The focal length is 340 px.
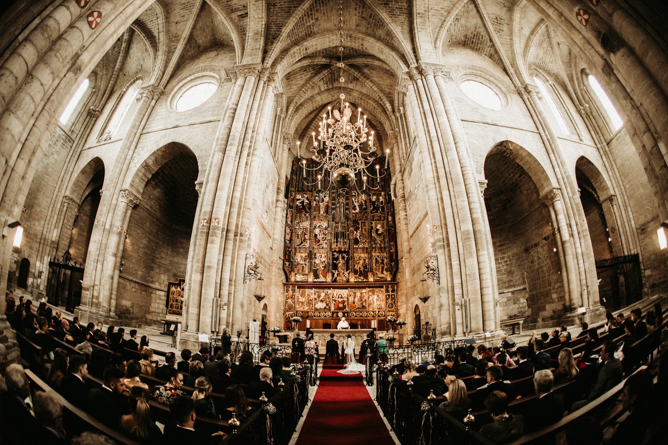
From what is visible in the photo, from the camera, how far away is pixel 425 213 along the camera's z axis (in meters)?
15.8

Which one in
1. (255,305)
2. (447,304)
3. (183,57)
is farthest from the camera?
(183,57)

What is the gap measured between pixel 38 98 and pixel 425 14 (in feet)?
55.2

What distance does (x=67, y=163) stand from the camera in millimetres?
16719

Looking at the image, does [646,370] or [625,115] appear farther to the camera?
[625,115]

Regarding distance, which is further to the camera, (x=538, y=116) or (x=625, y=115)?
(x=538, y=116)

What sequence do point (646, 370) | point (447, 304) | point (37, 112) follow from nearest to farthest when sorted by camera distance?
point (646, 370) < point (37, 112) < point (447, 304)

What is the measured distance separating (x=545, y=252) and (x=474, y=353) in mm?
6985

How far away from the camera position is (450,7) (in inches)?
666

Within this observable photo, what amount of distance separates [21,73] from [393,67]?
1626 cm

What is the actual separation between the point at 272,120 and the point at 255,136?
18.0 ft

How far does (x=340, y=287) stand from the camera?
21234 millimetres

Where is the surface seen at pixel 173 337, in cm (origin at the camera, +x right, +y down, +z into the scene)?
(-610, 434, 1275)

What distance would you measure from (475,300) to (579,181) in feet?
33.8

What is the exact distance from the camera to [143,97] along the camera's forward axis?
56.3 ft

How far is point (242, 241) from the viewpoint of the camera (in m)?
13.9

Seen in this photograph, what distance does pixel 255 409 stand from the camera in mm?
3805

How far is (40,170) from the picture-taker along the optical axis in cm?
1509

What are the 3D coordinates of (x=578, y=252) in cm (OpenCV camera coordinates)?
(978, 118, 1345)

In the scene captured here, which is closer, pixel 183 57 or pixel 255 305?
pixel 255 305

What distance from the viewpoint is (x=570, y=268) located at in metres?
13.4

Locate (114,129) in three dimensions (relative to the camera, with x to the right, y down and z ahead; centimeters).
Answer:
(-1146, -485, 1758)

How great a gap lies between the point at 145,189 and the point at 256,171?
20.5 ft
